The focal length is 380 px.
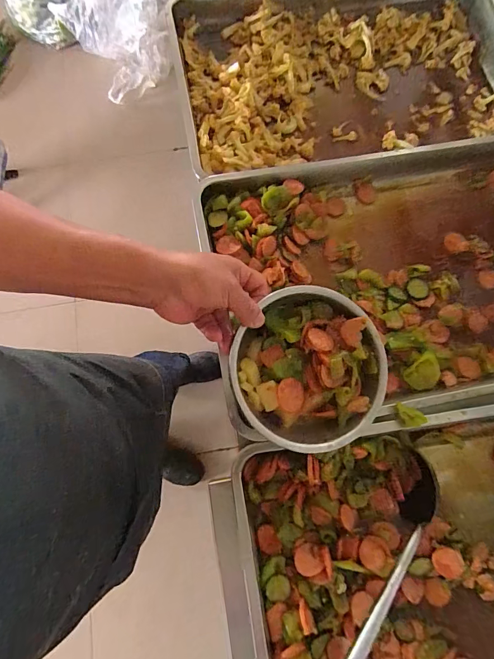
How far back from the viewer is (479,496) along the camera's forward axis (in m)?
0.53

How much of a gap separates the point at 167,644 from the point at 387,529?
3.843 feet

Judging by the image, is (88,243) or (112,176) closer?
(88,243)

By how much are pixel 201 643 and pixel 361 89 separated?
1.60 metres

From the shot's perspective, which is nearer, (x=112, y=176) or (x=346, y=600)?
(x=346, y=600)

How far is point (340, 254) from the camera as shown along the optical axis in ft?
1.97

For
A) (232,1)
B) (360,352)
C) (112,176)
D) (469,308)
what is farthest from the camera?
(112,176)

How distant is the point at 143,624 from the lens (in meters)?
1.38

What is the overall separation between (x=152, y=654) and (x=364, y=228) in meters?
1.45

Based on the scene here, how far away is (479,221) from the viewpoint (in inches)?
24.56

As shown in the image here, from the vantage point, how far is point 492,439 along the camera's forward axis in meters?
0.54

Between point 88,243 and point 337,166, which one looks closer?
point 88,243

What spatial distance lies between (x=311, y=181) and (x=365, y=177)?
92 mm

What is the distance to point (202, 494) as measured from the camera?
1747 millimetres

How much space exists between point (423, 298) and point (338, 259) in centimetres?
14.3

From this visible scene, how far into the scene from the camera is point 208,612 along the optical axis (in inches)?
53.52

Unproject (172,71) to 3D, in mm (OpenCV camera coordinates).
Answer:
(-340, -1193, 1698)

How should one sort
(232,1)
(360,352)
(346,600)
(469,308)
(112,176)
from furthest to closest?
(112,176) → (232,1) → (469,308) → (346,600) → (360,352)

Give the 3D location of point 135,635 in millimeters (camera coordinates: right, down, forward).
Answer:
(-377, 1028, 1355)

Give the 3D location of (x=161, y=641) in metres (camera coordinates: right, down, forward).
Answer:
(-0.280, 1.014, 1.309)

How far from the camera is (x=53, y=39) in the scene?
5.842 ft

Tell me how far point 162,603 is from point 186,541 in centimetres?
22.7

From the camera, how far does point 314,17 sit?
688 millimetres
